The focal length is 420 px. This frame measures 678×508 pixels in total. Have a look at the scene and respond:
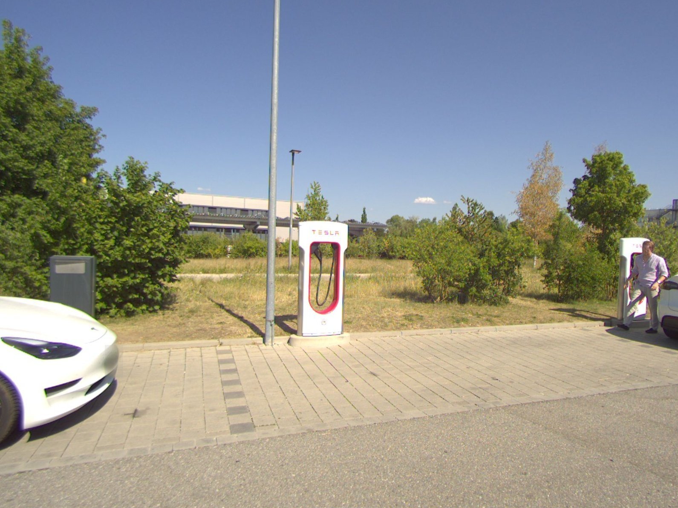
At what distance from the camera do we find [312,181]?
99.4 ft

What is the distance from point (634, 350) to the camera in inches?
261

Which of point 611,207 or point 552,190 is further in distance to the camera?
point 552,190

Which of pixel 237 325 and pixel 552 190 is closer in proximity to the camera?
pixel 237 325

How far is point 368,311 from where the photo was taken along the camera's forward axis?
26.9 ft

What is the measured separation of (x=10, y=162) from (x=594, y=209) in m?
19.9

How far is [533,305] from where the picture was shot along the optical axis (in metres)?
10.1

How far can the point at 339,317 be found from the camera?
750cm

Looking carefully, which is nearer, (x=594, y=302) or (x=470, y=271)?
(x=470, y=271)

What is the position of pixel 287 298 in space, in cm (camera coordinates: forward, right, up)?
(974, -118, -99)

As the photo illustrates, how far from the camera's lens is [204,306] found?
27.8 feet

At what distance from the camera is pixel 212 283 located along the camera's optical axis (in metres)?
12.5

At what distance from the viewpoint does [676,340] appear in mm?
7298

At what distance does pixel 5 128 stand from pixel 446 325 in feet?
31.7

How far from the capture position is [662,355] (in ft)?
20.7

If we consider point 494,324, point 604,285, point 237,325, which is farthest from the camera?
point 604,285

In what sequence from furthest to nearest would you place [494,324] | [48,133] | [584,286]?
[584,286] > [48,133] > [494,324]

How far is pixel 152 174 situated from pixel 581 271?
10715 mm

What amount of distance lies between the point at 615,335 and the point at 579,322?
1.03 metres

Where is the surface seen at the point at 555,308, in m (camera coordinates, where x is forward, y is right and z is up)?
(9.71, 5.09, -1.23)

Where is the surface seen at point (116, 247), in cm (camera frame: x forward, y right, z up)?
(740, -386, 11)

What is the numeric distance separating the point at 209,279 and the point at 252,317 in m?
6.11

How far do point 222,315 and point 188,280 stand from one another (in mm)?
4991
